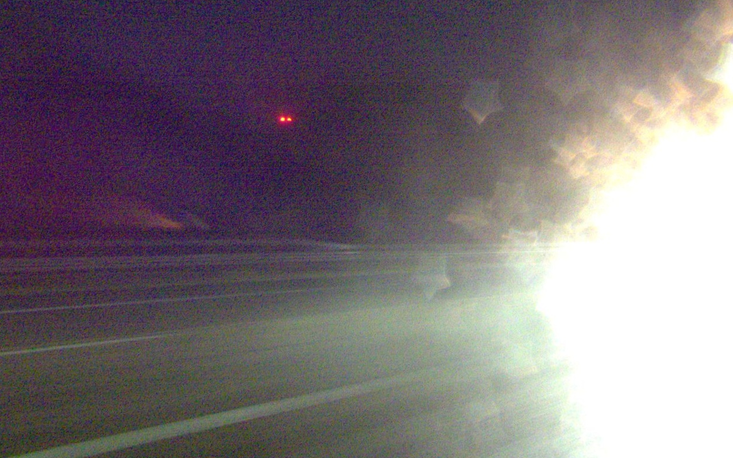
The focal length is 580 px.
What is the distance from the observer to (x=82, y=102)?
67.7 ft

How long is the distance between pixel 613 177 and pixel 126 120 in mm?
31462

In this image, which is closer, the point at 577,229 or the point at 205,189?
the point at 205,189

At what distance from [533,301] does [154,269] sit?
9.95 metres

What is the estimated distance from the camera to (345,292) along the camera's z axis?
13390mm

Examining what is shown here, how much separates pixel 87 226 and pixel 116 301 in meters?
11.6

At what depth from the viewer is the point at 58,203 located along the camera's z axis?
75.7 ft

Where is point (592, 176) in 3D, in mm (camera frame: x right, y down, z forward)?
(16602, -3703, 42150)

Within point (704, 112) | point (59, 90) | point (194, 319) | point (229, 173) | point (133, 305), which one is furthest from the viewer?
point (704, 112)

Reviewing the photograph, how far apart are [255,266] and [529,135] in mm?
26140

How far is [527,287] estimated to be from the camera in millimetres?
14580

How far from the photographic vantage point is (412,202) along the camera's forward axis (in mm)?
29950

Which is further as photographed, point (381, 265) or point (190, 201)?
point (190, 201)

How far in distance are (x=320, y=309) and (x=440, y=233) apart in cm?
2003

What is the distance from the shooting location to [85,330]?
8289 millimetres

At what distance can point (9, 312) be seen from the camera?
32.2 feet

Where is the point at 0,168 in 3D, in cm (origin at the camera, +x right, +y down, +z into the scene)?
(-1119, -179, 1759)

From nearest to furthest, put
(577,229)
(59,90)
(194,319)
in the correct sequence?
(194,319) < (59,90) < (577,229)

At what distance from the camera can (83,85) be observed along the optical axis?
18478 millimetres

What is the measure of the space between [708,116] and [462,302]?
187 ft

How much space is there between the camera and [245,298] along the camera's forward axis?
12138 mm

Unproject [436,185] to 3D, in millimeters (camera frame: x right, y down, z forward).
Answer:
(3790, -2293, 31190)

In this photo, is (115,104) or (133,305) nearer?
(133,305)
